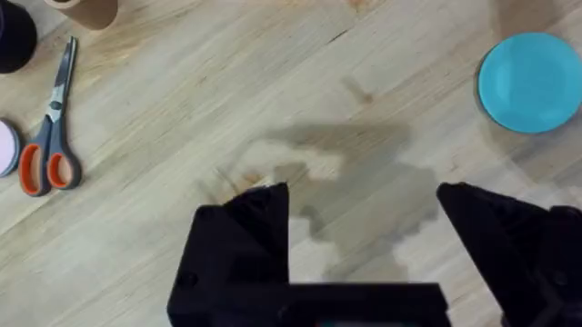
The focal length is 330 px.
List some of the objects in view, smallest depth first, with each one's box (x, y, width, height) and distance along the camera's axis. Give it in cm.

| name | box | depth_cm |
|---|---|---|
| turquoise round lid | [478, 33, 104, 101] | 38.1 |
| gray and orange scissors | [18, 37, 64, 160] | 42.3 |

